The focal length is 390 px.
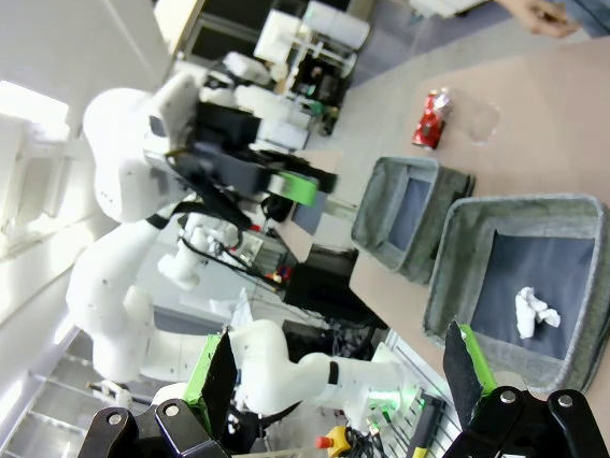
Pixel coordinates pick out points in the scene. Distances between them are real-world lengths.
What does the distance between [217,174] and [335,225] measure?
1.908m

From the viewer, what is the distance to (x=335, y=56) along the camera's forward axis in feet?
16.247

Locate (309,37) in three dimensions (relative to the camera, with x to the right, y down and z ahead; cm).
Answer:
(4.9, -253.8, 476.7)

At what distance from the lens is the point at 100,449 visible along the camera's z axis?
0.082 meters

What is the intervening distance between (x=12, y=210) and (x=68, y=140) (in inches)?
41.35

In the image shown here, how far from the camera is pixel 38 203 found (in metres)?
2.735

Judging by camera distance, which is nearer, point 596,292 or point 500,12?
point 596,292

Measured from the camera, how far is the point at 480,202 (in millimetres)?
526

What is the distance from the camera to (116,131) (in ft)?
1.427

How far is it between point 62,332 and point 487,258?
4.873 m

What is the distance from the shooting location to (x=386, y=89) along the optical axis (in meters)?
3.695

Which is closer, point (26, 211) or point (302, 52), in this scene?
point (26, 211)

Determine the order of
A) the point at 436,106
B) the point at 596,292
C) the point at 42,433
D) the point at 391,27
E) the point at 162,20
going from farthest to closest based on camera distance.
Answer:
the point at 162,20 > the point at 391,27 > the point at 42,433 > the point at 436,106 > the point at 596,292

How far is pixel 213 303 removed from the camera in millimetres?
2944

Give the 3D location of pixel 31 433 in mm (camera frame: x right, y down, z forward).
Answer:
(-2215, 1637, 2293)

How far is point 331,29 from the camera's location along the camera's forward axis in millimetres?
4723

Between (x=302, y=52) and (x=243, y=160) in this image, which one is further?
(x=302, y=52)

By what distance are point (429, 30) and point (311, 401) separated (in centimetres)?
330.5

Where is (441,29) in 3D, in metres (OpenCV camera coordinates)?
(1.140, -1.683, 2.868)

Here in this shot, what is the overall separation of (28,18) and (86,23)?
96.4 centimetres

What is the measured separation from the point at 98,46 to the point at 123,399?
3.036m

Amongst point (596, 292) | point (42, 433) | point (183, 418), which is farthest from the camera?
point (42, 433)

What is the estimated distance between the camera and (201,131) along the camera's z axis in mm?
416
